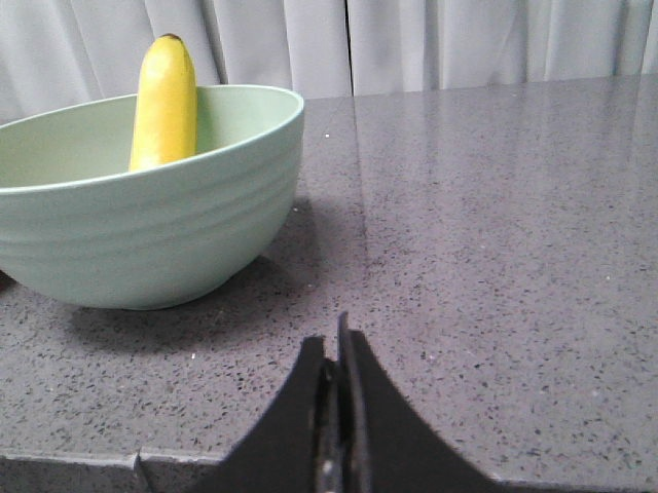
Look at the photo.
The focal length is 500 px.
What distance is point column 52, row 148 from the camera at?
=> I'd say 345 millimeters.
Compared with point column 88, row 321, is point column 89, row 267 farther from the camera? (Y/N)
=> N
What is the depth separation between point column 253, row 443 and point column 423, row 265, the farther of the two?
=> Point column 423, row 265 is farther by 232 millimeters.
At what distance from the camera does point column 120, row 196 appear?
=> 209 millimeters from the camera.
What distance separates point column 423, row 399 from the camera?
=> Point column 423, row 399 sits about 211 millimeters away.
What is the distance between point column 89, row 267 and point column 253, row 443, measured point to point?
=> Roughly 186 millimeters in a straight line.
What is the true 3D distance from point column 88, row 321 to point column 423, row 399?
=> Somewhere around 192 millimeters.
